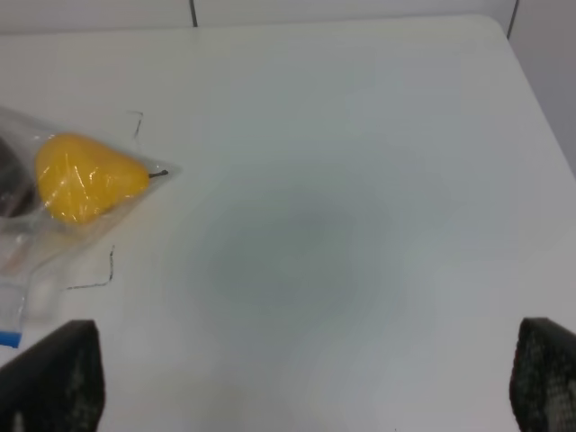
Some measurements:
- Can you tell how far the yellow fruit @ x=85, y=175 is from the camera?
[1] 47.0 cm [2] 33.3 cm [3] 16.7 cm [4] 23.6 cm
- 1
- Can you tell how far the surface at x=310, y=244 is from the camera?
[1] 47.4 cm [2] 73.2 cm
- 1
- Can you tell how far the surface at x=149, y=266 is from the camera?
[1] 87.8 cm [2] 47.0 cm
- 2
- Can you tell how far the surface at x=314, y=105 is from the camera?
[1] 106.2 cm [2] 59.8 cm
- 2
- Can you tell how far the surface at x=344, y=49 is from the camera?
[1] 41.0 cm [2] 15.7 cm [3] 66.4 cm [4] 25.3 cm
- 3
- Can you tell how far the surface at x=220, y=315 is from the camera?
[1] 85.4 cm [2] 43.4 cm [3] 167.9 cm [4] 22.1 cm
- 2
